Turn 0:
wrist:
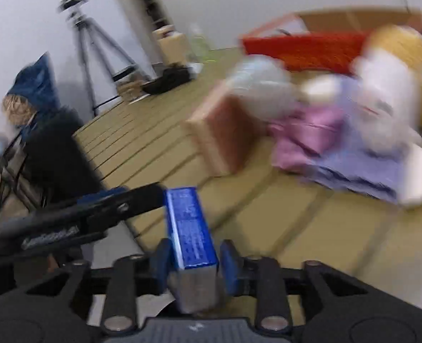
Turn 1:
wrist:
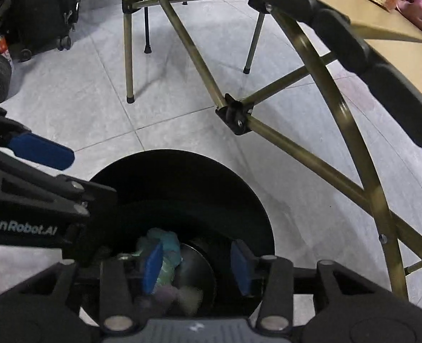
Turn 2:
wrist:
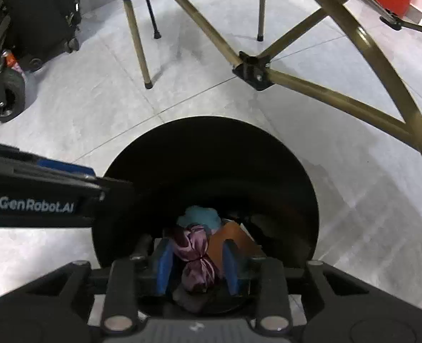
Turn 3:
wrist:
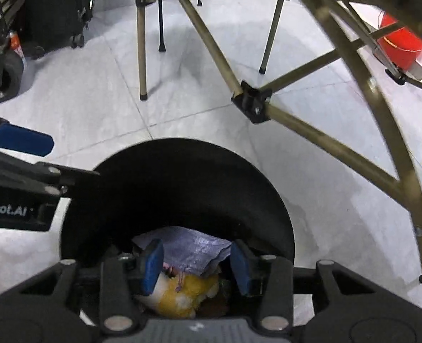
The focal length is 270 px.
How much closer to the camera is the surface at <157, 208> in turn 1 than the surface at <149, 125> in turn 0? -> 12.2 centimeters
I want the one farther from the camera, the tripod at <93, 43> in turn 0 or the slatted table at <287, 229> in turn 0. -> The tripod
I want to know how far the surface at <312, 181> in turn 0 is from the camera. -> 22.0 centimeters
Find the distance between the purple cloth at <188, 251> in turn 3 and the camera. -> 35.2 centimeters
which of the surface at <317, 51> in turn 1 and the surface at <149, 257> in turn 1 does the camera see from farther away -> The surface at <317, 51> in turn 1
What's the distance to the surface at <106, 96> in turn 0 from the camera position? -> 140.1 centimeters
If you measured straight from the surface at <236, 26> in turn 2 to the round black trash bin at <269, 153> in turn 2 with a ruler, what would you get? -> 80.7 centimeters
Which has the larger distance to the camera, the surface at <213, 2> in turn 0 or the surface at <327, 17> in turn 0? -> The surface at <213, 2> in turn 0
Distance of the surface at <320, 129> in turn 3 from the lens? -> 75.7 centimeters
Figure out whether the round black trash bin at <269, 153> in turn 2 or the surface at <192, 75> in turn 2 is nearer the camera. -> The round black trash bin at <269, 153> in turn 2
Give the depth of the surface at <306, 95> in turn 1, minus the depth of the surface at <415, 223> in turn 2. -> 40.6 centimeters
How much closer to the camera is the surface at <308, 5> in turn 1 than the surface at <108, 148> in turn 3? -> 53.8 centimeters
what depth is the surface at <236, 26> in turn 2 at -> 90.0 centimeters
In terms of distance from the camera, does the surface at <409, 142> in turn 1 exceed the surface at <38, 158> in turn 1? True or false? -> True
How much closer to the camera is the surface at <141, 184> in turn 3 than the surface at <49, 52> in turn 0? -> 82.6 centimeters
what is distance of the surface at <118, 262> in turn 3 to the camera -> 9.1 centimeters
